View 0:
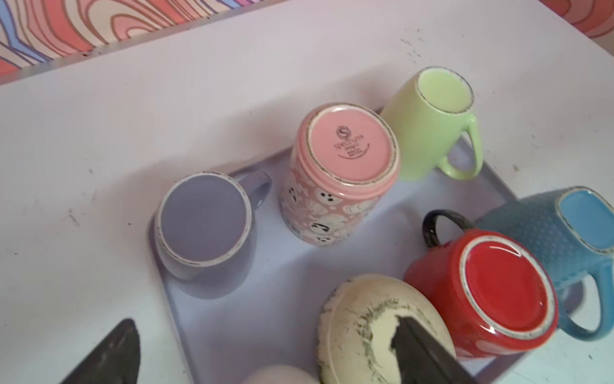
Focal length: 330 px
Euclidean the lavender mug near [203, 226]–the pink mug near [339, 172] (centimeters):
11.1
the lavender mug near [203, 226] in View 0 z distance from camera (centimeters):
25.1
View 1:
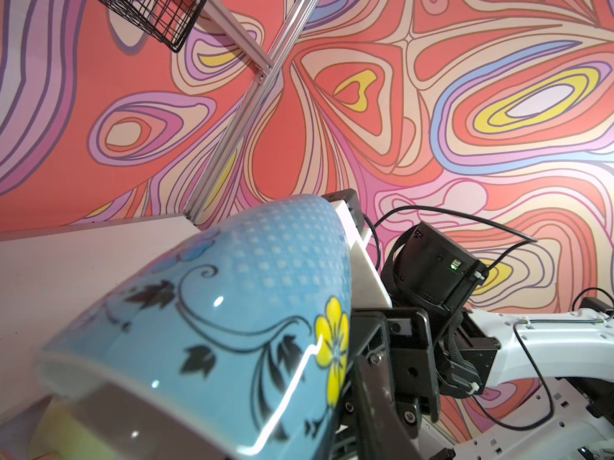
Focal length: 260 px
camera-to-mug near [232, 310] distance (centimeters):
6.1
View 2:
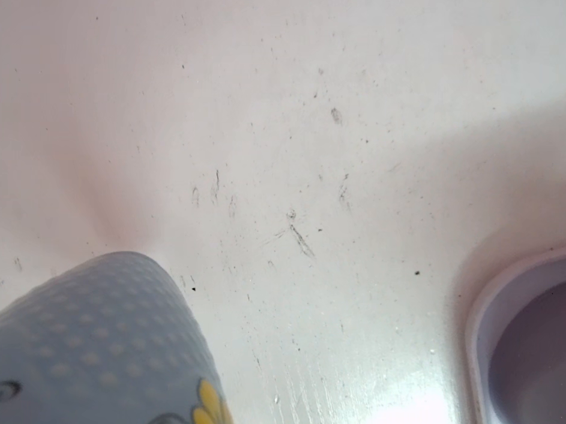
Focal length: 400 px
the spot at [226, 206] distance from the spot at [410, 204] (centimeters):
8.1
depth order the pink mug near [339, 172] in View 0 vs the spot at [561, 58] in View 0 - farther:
spot at [561, 58] in View 0
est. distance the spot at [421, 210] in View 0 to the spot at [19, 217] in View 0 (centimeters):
42.6
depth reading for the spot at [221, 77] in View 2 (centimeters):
17.8
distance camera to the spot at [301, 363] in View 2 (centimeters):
19.4
